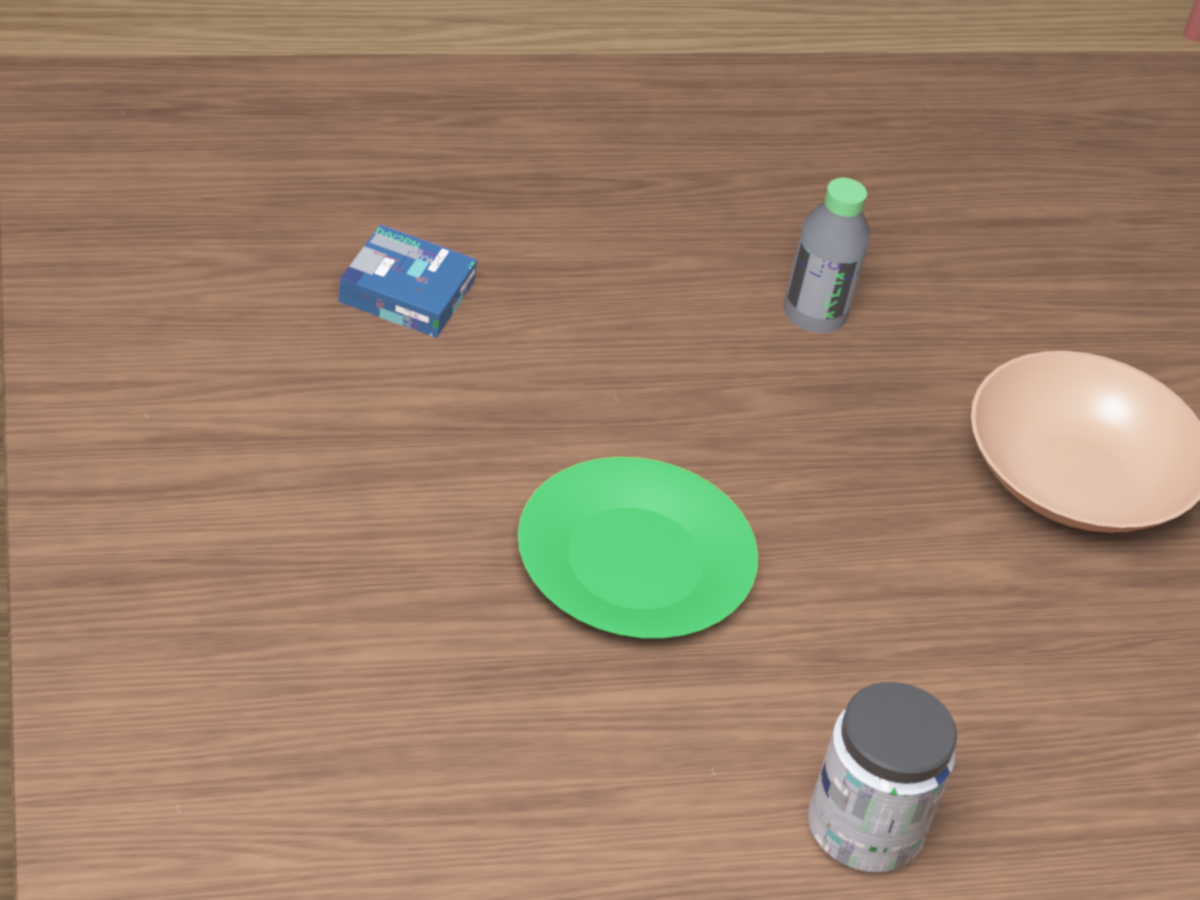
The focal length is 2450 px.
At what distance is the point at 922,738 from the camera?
1528mm

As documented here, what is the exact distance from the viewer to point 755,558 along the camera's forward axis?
174.2 cm

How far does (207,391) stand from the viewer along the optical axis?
5.940 feet

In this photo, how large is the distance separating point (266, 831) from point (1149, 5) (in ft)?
7.558

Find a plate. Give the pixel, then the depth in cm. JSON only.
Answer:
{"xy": [638, 547], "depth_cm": 175.3}

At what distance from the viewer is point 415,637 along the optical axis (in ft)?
5.490

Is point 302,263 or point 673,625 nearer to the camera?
point 673,625

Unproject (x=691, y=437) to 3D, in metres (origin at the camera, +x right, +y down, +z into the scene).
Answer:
(0.069, -0.009, 1.844)

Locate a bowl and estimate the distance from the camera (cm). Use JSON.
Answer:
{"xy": [1088, 441], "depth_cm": 189.3}

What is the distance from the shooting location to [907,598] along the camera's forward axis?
175.9cm

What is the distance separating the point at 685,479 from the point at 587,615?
0.156m

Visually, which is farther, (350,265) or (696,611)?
(350,265)

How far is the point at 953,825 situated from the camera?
63.86 inches

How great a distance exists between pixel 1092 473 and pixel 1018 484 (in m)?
0.065

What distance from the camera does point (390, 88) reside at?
209.1 cm

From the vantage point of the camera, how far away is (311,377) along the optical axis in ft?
6.021

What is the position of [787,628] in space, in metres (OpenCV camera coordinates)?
(0.132, 0.125, 1.724)

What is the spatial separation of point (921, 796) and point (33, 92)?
38.44 inches

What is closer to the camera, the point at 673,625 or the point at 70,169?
the point at 673,625
